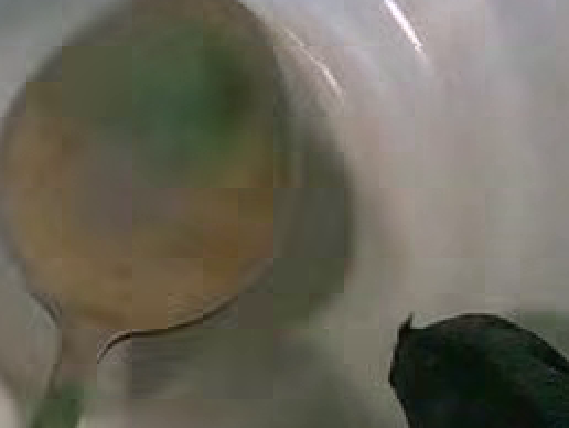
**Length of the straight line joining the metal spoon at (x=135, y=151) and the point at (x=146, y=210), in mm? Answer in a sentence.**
The metal spoon at (x=135, y=151) and the point at (x=146, y=210) are 8 millimeters apart.

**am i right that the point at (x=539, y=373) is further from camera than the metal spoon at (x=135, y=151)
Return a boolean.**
False

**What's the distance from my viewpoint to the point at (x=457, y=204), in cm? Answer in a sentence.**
The camera sees the point at (x=457, y=204) at a depth of 12.8 centimeters.

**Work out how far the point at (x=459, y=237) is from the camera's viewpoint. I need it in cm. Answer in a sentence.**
The z-distance from the camera to the point at (x=459, y=237) is 12.7 centimeters.

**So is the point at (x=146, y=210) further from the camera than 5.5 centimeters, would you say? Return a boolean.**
True

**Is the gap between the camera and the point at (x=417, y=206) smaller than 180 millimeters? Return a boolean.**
True

